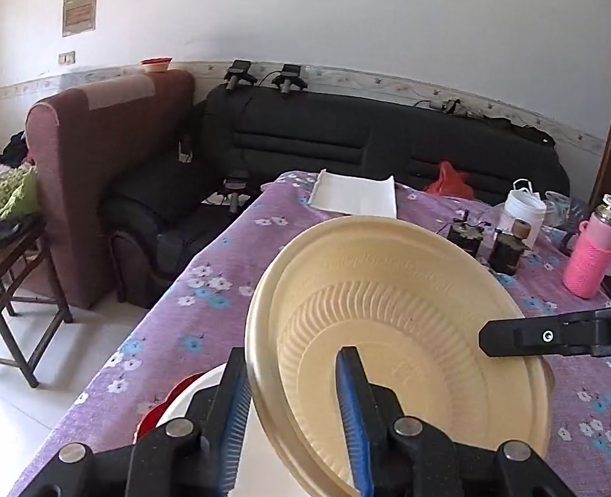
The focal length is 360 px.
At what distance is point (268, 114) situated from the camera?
159.9cm

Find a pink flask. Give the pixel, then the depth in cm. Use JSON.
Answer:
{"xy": [594, 255], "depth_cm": 47.7}

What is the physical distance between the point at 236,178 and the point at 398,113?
799 millimetres

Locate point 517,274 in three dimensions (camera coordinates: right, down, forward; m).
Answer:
(0.375, 0.042, 0.561)

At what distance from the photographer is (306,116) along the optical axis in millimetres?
1587

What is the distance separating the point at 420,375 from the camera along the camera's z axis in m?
0.168

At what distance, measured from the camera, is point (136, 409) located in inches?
10.70

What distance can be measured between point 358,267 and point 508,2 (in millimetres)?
1982

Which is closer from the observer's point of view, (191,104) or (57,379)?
(57,379)

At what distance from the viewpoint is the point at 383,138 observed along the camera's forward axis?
1550mm

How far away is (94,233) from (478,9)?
2.073 meters

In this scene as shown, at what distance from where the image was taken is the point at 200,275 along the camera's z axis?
452mm

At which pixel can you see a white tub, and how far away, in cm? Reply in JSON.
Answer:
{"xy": [523, 211], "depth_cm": 58.0}

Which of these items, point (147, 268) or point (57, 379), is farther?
point (147, 268)

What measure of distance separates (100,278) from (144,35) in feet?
4.645

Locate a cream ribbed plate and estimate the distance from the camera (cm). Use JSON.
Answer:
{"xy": [405, 338], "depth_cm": 17.5}

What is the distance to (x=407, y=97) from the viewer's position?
1673 millimetres

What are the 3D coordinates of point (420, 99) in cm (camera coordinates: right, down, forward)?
(58.1, -75.6, 166.2)

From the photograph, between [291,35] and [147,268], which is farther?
[291,35]

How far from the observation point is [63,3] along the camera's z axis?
5.307ft
